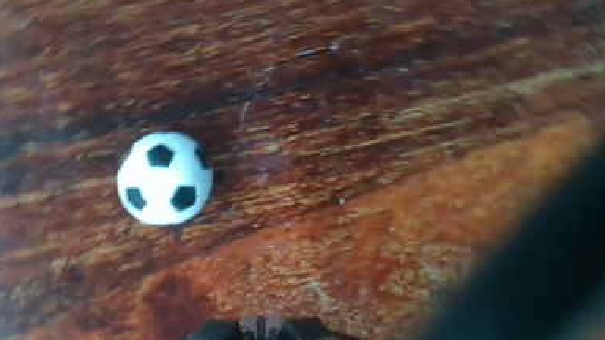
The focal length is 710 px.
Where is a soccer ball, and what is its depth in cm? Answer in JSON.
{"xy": [166, 175], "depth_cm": 25.9}
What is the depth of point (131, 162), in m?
0.262
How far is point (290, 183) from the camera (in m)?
0.292
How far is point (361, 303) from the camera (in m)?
0.297
